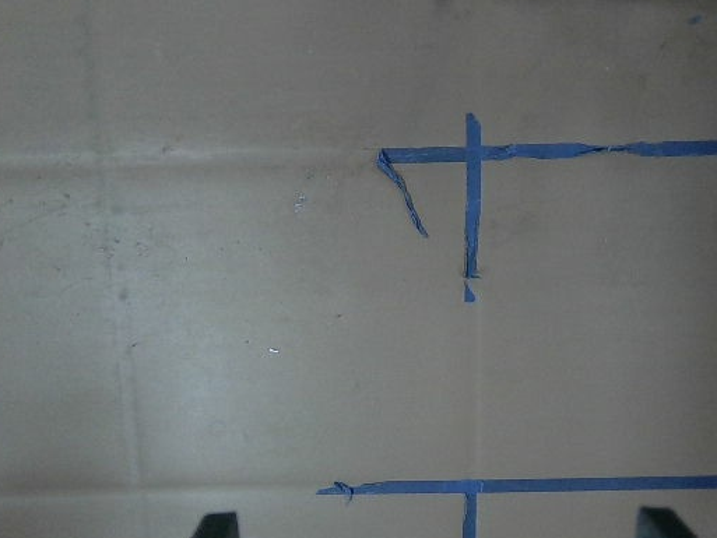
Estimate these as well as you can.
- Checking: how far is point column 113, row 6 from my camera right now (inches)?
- approximately 17.0 inches
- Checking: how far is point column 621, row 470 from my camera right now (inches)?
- approximately 18.3 inches
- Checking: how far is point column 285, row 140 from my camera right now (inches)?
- approximately 17.4 inches
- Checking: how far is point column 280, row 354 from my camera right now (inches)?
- approximately 18.2 inches
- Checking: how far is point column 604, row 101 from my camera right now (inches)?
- approximately 16.8 inches
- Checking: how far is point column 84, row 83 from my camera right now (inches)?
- approximately 17.4 inches
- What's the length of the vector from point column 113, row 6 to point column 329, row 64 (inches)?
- approximately 5.7 inches
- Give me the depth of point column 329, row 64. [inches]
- approximately 17.0 inches
